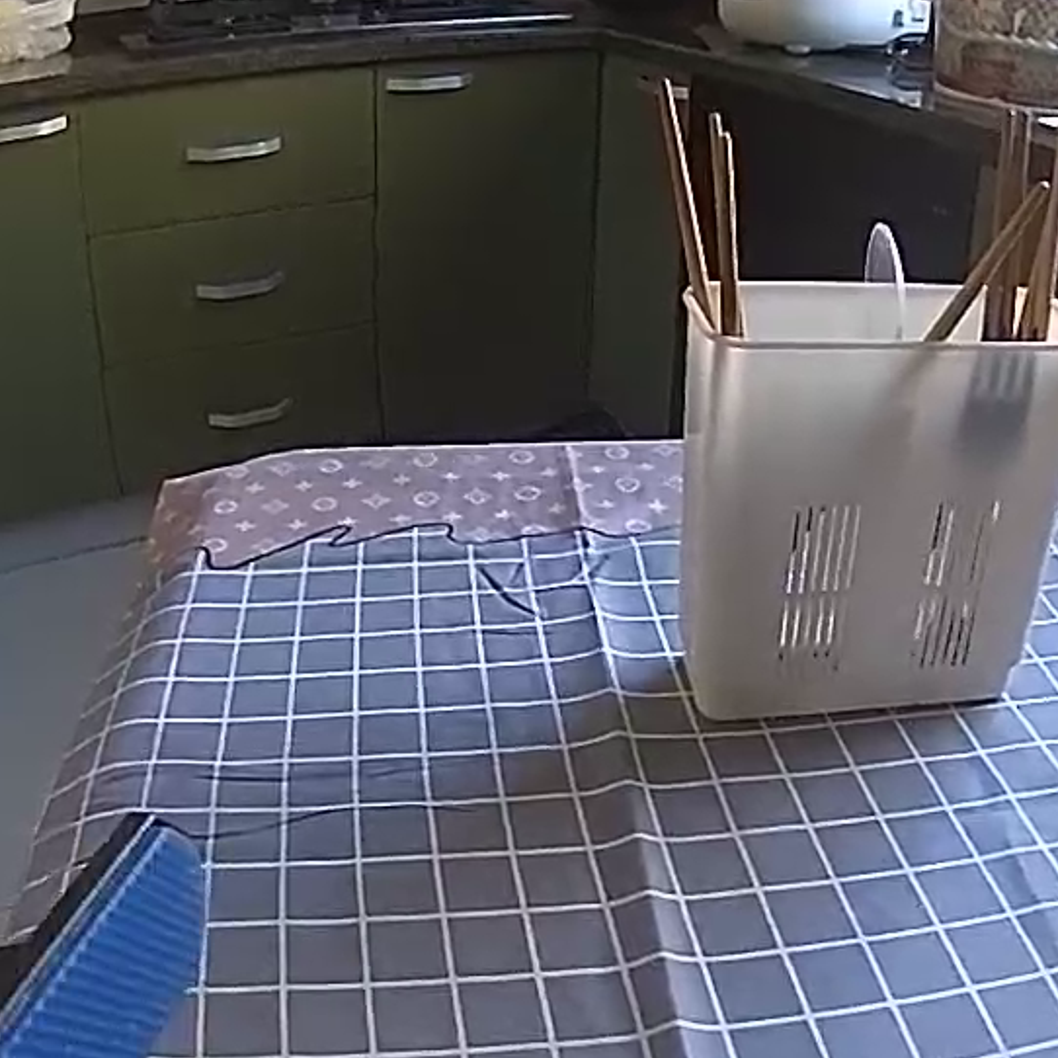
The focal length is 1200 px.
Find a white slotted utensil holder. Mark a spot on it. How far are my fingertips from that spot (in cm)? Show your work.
Where the fingertips would meet: pixel (689, 808), depth ≈ 13.1 cm
White slotted utensil holder: pixel (871, 481), depth ≈ 41.3 cm
Forward = object depth − fingertip depth = 41.3 − 13.1 = 28.2 cm
Right of the fingertips ≈ 6.2 cm
Down from the fingertips ≈ -4.0 cm
Total distance = √(forward² + right² + down²) = √(28.2² + 6.2² + (-4.0)²) = 29.1 cm
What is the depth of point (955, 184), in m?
1.315
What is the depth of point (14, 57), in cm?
160.5
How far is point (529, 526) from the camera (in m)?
0.587
